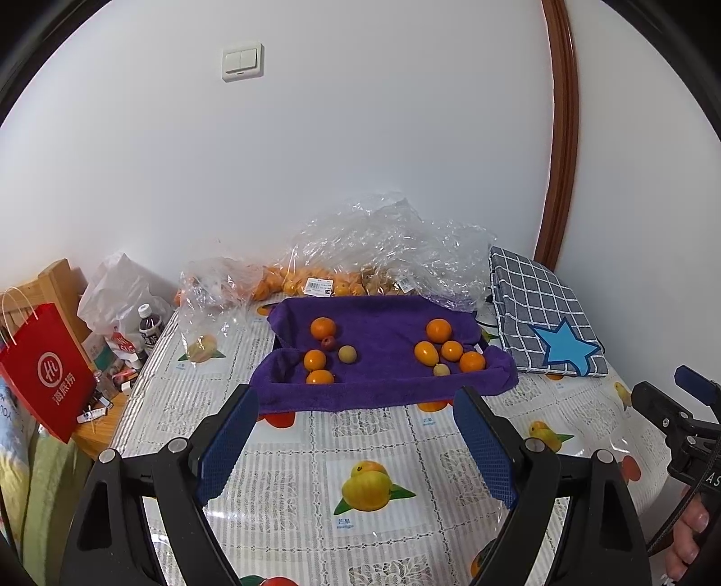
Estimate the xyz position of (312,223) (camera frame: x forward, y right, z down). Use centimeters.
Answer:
(55.0, -9.1, -18.5)

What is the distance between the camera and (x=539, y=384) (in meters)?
0.369

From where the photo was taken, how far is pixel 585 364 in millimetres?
368

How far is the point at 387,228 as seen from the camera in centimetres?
57.4

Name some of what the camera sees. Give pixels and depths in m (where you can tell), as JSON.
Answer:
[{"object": "table", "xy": [388, 433], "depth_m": 0.320}, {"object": "purple towel", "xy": [383, 361], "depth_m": 0.419}, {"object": "red paper bag", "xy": [45, 379]}]

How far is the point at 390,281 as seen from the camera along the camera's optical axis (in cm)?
55.3

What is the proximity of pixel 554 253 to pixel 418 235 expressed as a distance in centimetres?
47.3

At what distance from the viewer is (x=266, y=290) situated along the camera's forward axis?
561 millimetres

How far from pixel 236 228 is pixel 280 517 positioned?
0.583 metres

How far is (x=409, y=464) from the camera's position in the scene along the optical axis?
28.3 centimetres

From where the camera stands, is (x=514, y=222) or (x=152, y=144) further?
(x=514, y=222)

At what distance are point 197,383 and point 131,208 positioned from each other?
519 millimetres

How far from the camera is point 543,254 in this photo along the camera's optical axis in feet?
2.212

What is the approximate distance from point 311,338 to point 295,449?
0.202m

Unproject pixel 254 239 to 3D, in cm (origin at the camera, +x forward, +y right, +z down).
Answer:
(60.7, -24.0, -17.3)

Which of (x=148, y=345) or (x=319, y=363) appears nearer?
(x=319, y=363)

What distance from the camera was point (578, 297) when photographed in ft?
1.902

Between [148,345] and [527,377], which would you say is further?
[148,345]
